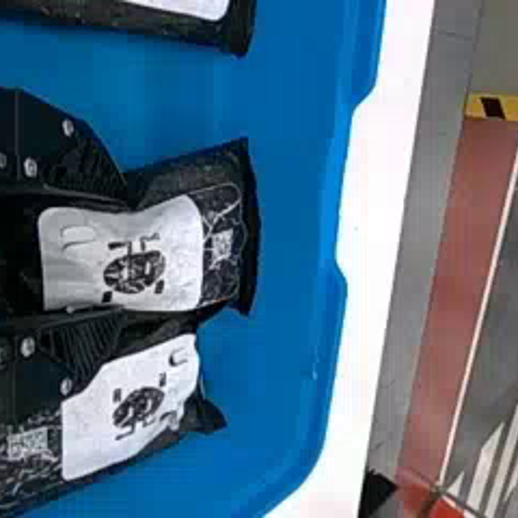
**need width of the white label located at x=117, y=415**
6.7 centimetres

**Range to the black packet located at x=152, y=253?**
19.5 centimetres

**How much distance lies between the white label located at x=117, y=415 and the black packet located at x=152, y=253, point to point?**
7.5 centimetres

